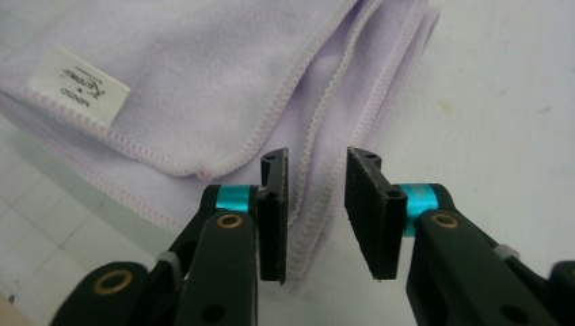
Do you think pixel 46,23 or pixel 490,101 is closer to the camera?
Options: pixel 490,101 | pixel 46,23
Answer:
pixel 490,101
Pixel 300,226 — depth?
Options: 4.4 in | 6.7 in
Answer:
4.4 in
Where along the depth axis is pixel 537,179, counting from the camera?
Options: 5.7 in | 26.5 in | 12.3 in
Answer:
5.7 in
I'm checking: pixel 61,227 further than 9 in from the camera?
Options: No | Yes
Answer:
No
